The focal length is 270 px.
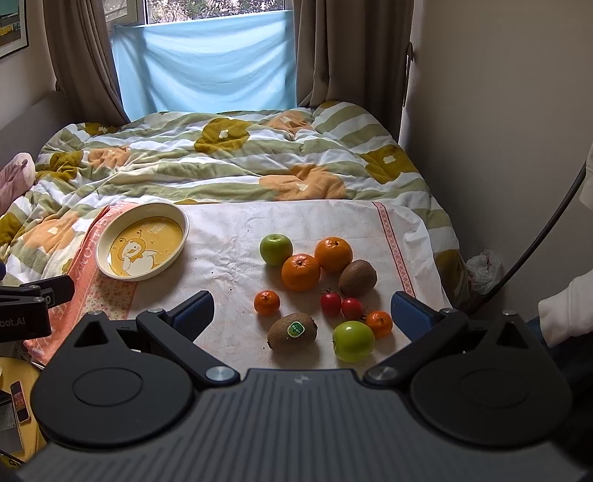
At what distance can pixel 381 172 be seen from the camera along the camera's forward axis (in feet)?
3.189

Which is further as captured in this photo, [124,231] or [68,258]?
[68,258]

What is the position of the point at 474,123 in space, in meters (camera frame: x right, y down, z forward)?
(0.653, -0.393, 0.831)

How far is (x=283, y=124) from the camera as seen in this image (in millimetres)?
1224

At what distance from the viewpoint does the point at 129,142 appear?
3.746 ft

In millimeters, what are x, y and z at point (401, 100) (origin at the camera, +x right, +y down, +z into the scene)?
(568, -714, 1360)

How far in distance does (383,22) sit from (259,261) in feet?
4.471

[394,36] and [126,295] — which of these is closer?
[126,295]

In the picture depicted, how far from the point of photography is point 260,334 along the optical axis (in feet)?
1.192

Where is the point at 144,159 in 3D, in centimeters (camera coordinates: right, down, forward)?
(-66.2, -29.3, 102.5)

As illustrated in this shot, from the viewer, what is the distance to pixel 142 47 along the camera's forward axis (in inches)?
47.69

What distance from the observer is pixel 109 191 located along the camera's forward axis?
91.5cm

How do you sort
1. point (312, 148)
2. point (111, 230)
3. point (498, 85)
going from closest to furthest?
point (111, 230)
point (498, 85)
point (312, 148)

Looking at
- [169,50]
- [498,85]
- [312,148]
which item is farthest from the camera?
[169,50]

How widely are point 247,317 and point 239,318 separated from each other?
1.2cm

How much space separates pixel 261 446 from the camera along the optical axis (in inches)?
1.43

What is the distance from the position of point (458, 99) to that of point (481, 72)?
18.4 cm

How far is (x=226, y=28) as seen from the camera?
1231 millimetres

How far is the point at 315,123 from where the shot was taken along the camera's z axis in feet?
4.253

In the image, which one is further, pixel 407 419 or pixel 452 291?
pixel 452 291

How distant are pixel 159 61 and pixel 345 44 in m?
1.096

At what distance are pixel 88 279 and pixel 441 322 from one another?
1.832ft

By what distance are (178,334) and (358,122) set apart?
123.7 centimetres
